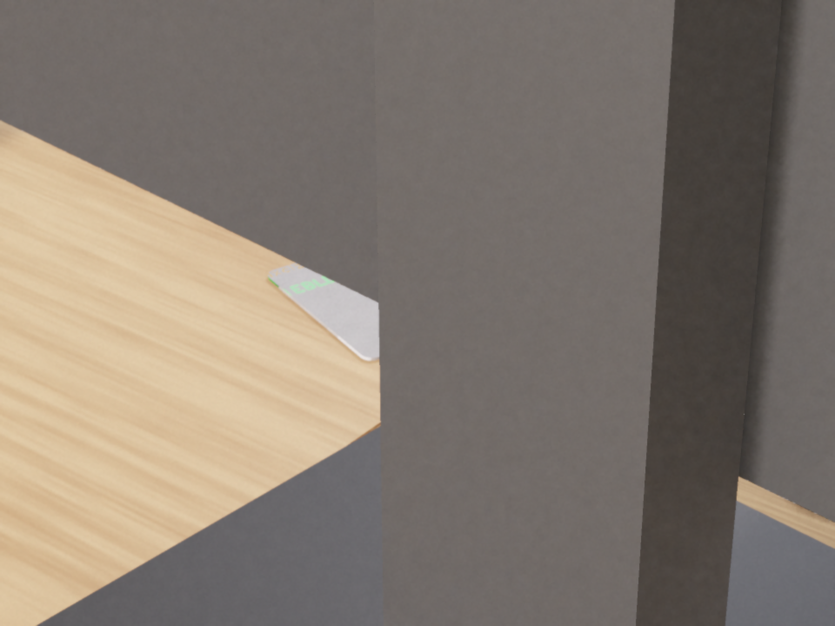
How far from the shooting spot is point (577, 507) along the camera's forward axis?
12.64 inches

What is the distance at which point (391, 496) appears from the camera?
35.4cm

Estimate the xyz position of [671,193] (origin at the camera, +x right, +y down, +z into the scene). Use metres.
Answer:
(0.035, -0.016, 0.285)

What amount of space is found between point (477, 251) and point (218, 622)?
0.14 m

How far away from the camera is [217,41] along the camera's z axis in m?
0.38

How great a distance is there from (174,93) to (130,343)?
0.488ft

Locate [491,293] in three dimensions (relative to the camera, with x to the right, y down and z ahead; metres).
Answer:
(0.011, -0.003, 0.316)

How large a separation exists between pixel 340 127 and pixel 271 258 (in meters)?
0.21

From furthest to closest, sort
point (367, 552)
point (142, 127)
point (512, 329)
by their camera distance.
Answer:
point (367, 552) → point (142, 127) → point (512, 329)

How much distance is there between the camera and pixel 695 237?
0.965ft

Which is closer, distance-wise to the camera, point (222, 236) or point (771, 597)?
point (771, 597)

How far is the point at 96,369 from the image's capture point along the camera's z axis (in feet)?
1.73

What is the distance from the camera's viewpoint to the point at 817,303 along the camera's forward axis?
0.31 m

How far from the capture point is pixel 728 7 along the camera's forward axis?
279 mm

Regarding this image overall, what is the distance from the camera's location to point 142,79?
405mm

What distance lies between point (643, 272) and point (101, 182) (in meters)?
0.35

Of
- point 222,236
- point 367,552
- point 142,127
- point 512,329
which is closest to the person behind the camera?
point 512,329

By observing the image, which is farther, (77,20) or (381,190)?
(77,20)

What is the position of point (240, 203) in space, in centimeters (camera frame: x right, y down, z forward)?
(-3.4, -2.1, 39.8)

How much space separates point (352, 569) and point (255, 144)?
0.331 ft

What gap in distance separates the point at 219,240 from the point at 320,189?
209mm

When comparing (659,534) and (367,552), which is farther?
(367,552)

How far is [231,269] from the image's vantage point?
570 mm
